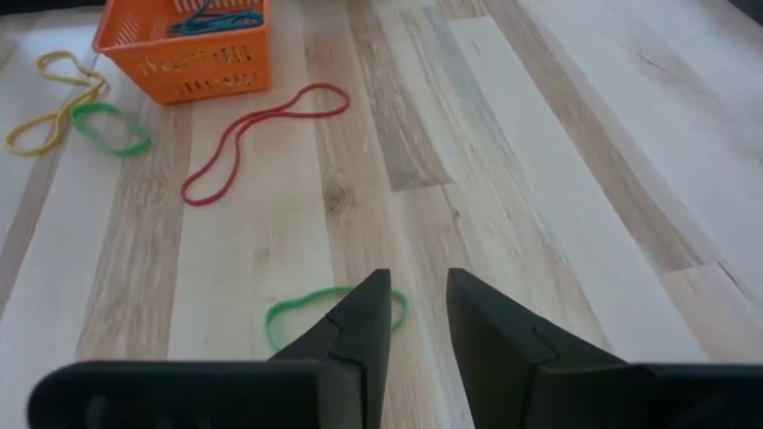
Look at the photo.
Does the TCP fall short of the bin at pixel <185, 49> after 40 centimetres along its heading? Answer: No.
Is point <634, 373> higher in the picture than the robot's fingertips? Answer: No.
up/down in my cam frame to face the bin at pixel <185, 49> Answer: Up.
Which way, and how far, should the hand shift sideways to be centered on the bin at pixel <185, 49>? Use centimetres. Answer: Left: 14.1 centimetres.
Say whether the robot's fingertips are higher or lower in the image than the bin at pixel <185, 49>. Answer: Lower.
